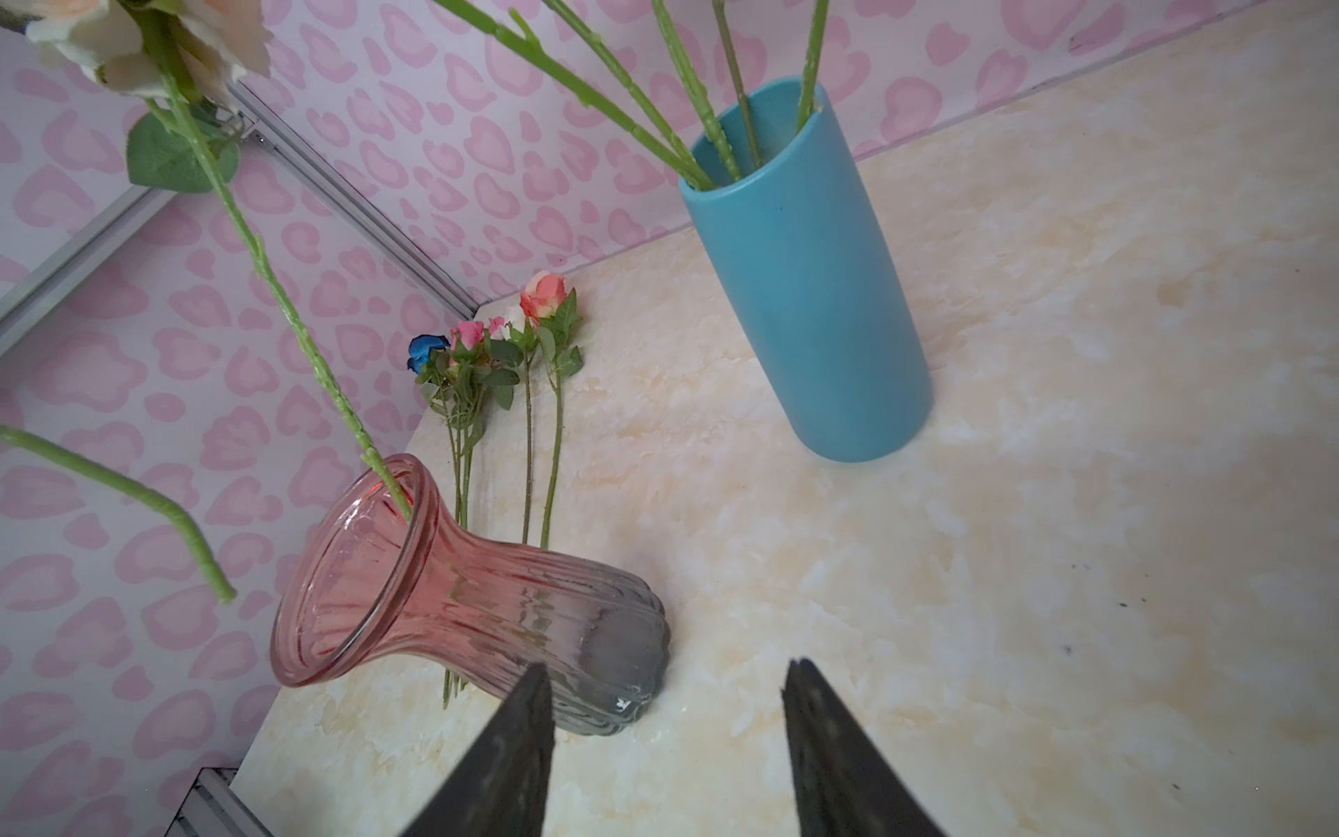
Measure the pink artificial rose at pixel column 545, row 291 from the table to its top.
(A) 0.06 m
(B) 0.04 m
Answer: A
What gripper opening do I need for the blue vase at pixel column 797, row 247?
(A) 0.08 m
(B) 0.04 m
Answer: A
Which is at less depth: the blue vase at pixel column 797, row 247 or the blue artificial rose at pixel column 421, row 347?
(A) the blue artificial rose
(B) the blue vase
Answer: B
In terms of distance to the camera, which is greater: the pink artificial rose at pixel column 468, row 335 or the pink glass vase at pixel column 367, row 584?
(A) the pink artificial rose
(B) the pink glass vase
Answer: A
